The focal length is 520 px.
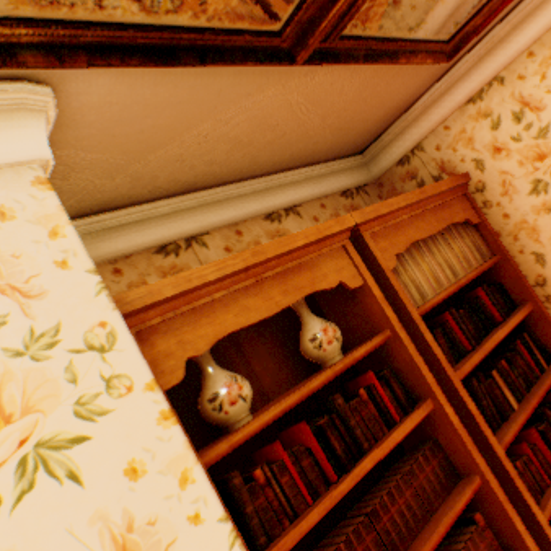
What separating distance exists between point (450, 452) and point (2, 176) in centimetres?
227

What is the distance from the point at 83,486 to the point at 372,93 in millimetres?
2641

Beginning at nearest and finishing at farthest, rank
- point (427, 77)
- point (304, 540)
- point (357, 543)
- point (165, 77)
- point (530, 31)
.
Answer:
point (165, 77), point (357, 543), point (304, 540), point (530, 31), point (427, 77)

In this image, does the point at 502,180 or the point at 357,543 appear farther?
the point at 502,180

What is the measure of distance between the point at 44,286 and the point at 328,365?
55.5 inches

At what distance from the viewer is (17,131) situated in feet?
5.51

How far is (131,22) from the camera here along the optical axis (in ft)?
5.39

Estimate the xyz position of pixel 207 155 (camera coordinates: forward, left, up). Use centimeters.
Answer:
(284, 34, 65)

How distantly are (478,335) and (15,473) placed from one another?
2.61 metres

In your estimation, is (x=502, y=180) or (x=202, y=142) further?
(x=502, y=180)

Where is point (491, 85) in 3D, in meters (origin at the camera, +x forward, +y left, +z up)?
(3.35, -1.50, 1.32)

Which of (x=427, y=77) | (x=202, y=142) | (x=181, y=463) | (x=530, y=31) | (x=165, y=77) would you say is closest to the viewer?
(x=181, y=463)

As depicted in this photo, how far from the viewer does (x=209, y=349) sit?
231 cm

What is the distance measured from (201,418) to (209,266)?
2.27 feet

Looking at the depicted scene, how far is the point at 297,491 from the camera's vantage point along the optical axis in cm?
211

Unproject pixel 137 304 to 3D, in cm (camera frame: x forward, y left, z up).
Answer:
(195, 47, -9)

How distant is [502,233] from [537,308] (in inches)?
23.4

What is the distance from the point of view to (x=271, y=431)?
8.26 ft

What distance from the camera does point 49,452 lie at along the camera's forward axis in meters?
1.42

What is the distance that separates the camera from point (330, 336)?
2.55 metres

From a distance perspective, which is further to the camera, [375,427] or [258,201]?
[258,201]

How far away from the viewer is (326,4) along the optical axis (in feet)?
6.49

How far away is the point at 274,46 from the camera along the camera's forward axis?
2105mm
